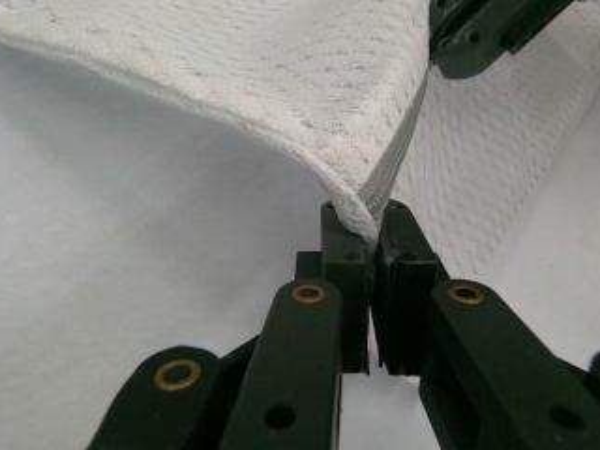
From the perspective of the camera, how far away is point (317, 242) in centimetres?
13.5

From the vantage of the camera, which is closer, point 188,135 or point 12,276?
point 12,276

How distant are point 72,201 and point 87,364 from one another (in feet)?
0.145

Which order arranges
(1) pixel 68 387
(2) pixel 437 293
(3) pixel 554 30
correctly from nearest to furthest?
(2) pixel 437 293 < (1) pixel 68 387 < (3) pixel 554 30

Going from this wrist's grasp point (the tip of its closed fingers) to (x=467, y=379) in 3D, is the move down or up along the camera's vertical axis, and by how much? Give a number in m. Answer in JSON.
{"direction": "down", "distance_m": 0.021}

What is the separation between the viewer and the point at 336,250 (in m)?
0.084

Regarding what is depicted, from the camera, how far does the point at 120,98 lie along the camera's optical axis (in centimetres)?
12.9

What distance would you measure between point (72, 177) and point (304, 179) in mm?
70

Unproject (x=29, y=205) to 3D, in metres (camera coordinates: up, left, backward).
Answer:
(0.005, 0.073, -0.112)

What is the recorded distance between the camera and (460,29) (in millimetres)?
120

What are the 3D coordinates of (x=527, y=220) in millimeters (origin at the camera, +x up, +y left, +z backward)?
(2, -101, -175)

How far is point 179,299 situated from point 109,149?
0.162 feet

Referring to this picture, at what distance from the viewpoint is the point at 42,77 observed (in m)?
0.124

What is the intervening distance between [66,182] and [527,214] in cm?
17.8

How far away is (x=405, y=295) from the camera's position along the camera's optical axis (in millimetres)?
78

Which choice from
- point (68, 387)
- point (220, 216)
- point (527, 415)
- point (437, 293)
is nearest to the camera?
point (527, 415)

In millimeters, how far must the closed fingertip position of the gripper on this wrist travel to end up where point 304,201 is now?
33

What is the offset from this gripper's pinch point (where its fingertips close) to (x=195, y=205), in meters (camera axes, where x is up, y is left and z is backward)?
(0.008, 0.047, -0.016)

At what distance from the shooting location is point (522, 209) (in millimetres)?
176

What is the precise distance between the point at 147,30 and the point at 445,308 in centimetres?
11.0

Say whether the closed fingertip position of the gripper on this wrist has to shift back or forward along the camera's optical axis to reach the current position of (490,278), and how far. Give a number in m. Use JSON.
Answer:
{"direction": "forward", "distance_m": 0.047}

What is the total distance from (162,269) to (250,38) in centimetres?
8.1

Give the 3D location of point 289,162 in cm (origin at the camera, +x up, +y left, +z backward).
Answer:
(2.2, 0.3, -14.1)

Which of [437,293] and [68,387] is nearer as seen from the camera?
[437,293]

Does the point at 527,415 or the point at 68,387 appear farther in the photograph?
the point at 68,387

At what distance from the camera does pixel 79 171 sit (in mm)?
119

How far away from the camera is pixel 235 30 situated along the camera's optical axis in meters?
0.138
